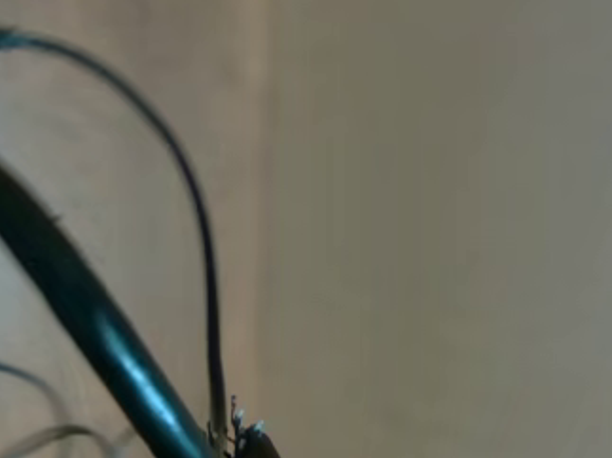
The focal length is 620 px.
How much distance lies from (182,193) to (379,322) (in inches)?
10.37

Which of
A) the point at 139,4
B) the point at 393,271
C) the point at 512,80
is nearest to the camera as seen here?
the point at 139,4

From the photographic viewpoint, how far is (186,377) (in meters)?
0.69

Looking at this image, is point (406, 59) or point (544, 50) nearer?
point (544, 50)

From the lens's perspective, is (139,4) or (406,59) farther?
(406,59)

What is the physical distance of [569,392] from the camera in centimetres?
61.0

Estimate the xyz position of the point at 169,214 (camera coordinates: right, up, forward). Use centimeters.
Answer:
(-14.1, 1.5, 62.2)

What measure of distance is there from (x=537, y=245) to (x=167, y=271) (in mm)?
360

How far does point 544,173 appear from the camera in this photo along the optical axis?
1.912 feet

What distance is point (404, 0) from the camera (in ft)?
2.03

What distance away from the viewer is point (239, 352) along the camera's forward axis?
76.4 cm

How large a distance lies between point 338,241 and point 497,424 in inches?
9.97

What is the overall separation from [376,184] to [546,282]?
192 mm

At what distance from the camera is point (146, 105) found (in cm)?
57.2

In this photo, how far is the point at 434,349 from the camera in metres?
0.68

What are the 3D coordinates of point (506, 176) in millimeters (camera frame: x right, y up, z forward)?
(184, 48, 602)

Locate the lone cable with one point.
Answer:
(211, 277)

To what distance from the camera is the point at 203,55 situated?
620 millimetres
